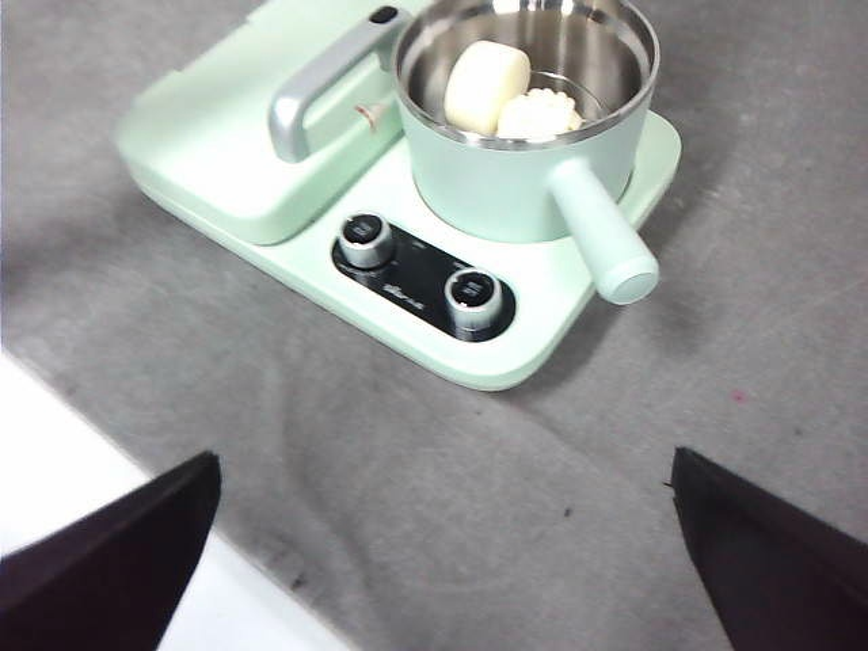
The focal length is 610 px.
If objects in the photo were listed from top to bottom, which of the long straight handle or the smooth bun at 484,84 would come earlier?
The smooth bun.
Would nudging the camera leftward bring the long straight handle closer to the middle of the view?
No.
If you cut the picture in two and binned the half without the long straight handle, which half, right or left, did you bin?
Left.
Sharing only one half of the picture, right or left, which half would mostly show the flat grill plate at 232,122?
Left.
If y increases upward from the bottom of the image, is the y of the smooth bun at 484,84 minus the y of the long straight handle positive or negative?
Positive.
